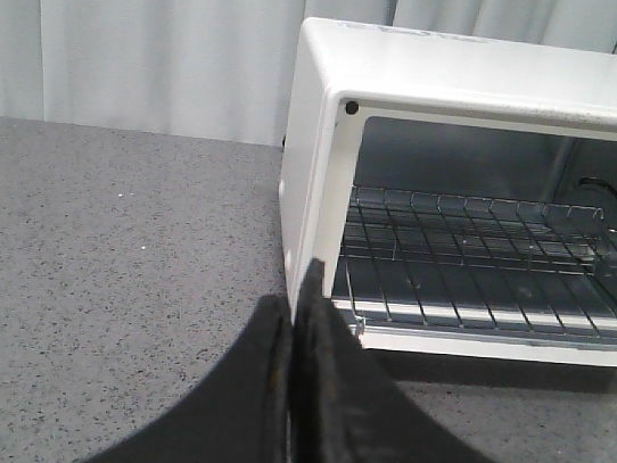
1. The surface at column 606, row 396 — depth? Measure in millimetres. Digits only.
417
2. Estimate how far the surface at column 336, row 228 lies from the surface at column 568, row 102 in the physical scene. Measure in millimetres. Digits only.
157
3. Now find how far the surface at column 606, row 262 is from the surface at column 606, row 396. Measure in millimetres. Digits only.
159
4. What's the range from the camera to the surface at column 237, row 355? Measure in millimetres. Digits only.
93
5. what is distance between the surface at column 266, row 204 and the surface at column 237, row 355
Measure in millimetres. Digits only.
513
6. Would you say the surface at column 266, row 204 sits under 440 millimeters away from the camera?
No
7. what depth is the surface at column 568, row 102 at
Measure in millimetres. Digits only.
331
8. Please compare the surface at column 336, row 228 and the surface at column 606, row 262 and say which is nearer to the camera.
surface at column 336, row 228
